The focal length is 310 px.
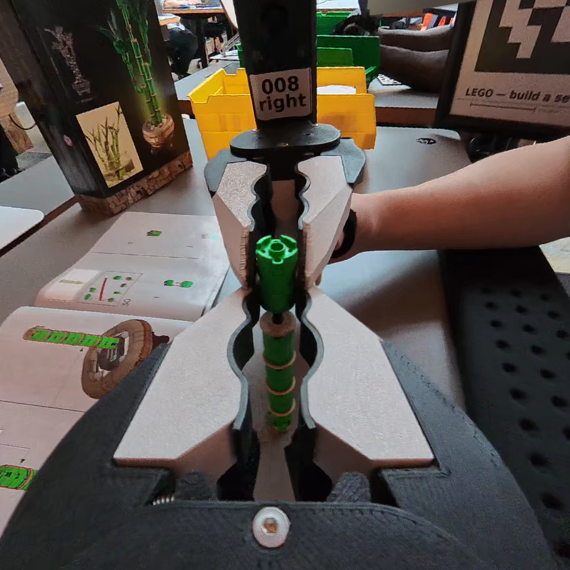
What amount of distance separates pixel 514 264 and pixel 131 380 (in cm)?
35.1

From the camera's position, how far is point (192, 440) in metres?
0.064

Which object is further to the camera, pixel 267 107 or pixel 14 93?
pixel 14 93

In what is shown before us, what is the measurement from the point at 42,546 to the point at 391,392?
75mm

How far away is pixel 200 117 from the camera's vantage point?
0.518 meters

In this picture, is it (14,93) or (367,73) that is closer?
(14,93)

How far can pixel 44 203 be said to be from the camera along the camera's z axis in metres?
0.469

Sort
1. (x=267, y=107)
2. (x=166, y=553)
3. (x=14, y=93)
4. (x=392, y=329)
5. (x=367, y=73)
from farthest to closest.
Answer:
(x=367, y=73) > (x=14, y=93) > (x=392, y=329) > (x=267, y=107) > (x=166, y=553)

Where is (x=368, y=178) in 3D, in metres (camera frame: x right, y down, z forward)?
(0.132, -0.164, 0.512)

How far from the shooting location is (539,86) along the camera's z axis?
0.526 meters

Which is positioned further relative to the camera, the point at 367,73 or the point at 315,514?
the point at 367,73

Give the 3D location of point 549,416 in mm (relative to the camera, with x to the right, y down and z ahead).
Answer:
(167, 85, 193)

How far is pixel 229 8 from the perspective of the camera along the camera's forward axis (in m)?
1.117

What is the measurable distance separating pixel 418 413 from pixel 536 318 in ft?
0.832

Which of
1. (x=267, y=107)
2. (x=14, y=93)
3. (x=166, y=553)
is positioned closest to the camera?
(x=166, y=553)

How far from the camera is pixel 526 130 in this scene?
0.566 meters

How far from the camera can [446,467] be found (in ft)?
0.196

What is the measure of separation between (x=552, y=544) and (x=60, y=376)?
326mm

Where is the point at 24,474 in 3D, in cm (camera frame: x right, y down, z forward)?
(-16.7, 12.3, 18.8)

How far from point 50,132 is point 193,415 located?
1.494 feet

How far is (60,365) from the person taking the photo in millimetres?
243

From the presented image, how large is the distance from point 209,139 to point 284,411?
493 millimetres

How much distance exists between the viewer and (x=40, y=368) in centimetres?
24.2
